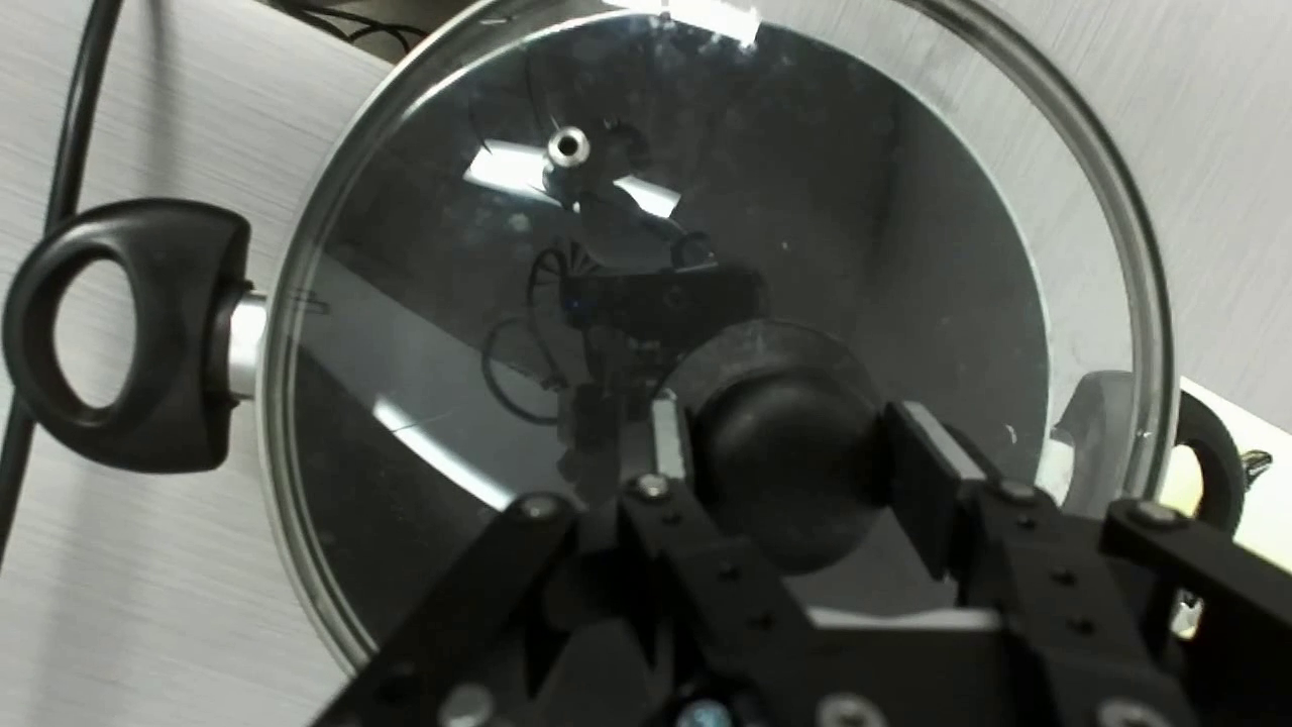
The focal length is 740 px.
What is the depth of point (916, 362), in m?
0.222
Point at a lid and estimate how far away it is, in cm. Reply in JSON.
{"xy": [643, 190], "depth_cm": 21.1}
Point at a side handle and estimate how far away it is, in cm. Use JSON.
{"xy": [177, 240], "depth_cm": 21.0}
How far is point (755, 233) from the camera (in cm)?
21.5
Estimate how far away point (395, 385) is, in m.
0.214
